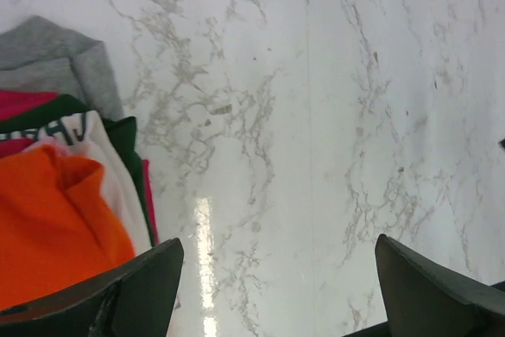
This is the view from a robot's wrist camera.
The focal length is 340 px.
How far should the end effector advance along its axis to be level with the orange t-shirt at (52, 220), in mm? Approximately 34 mm.
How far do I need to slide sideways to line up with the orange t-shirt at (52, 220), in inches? Roughly 5.1 in left for the orange t-shirt at (52, 220).
